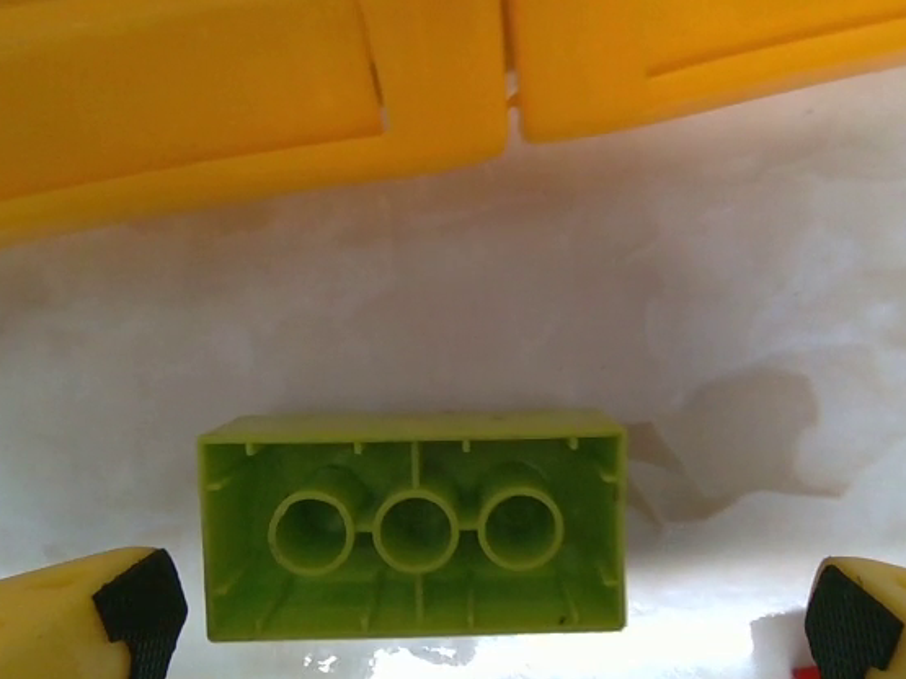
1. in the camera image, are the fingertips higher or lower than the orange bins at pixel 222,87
lower
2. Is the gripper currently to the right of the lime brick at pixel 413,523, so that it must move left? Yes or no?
yes
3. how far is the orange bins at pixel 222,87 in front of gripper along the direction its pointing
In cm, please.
1 cm
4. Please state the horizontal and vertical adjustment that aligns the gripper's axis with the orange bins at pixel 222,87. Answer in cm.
left 3 cm / up 7 cm
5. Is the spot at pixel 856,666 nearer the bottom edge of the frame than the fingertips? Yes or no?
yes
